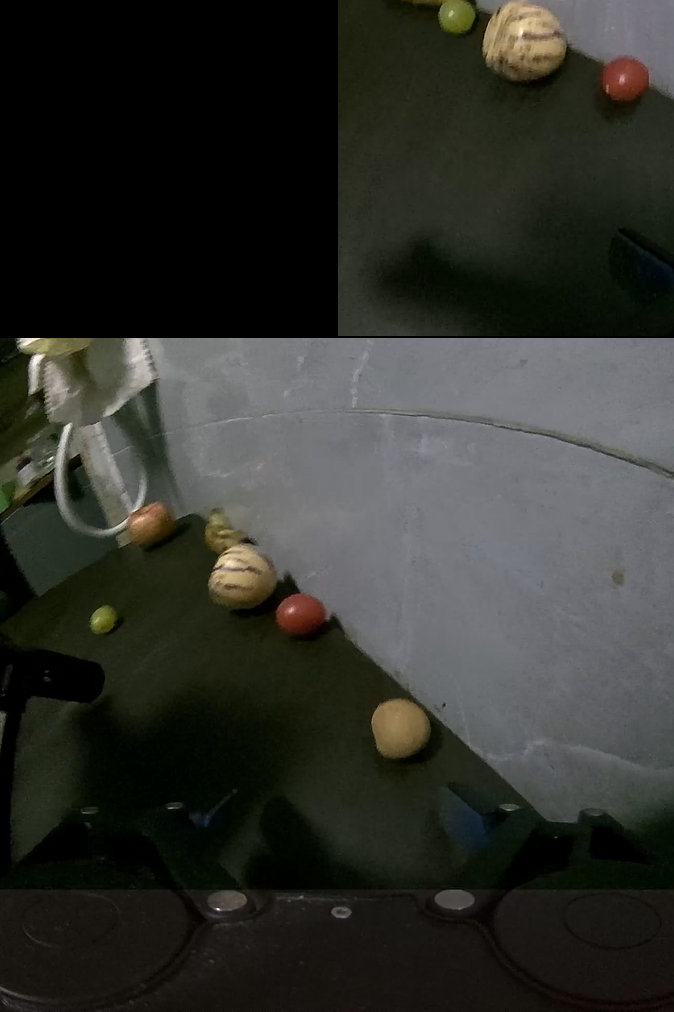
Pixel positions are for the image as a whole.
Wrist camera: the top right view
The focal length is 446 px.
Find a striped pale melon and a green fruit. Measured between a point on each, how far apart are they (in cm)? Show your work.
Striped pale melon: at (525, 41), depth ≈ 25.7 cm
Green fruit: at (457, 16), depth ≈ 31.5 cm
Offset in the image plane ≈ 5.0 cm
Depth offset = 31.5 - 25.7 = 5.8 cm
Distance = √(offset in the image plane² + depth offset²) = √(5.0² + 5.8²) = 7.7 cm
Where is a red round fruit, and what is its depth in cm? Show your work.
Position in the image: (625, 78)
Edges: (625, 56), (625, 104)
Apparent size = 104 - 56 = 48 px
Real size ≈ 2.9 cm
Distance = focal length × real size / apparent size = 446 × 2.9 / 48 = 26.9 cm
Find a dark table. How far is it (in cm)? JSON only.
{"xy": [403, 177], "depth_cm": 26.2}
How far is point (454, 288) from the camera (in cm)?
22.0
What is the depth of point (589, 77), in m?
0.292
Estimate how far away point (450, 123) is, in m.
0.281
